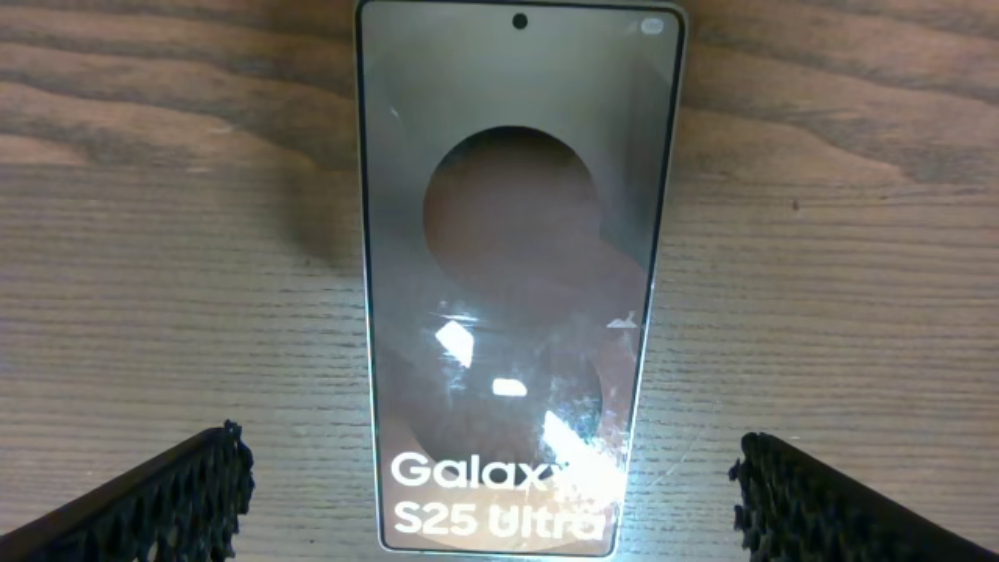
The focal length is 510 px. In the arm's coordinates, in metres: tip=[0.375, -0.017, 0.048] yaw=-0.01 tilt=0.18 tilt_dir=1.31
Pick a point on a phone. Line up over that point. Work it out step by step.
Phone: pixel (515, 267)
Spot straight below the gripper: (492, 353)
Offset right in the image ≈ 0.006 m
Offset up in the image ≈ 0.025 m
Image right, in the arm's axes = (cos(yaw), sin(yaw)) = (cos(-0.01), sin(-0.01)) = (1.000, -0.010)
Image up, in the arm's axes = (-sin(yaw), cos(yaw)) = (0.010, 1.000)
Move = offset right · image right + offset up · image up = 0.006 · (1.000, -0.010) + 0.025 · (0.010, 1.000) = (0.006, 0.025) m
New position = tip + move = (0.375, -0.017) + (0.006, 0.025) = (0.381, 0.008) m
Length of the move = √(0.006² + 0.025²) = 0.026 m
Already lined up (within 0.02 m)? 0.026 ≥ 0.02, so no
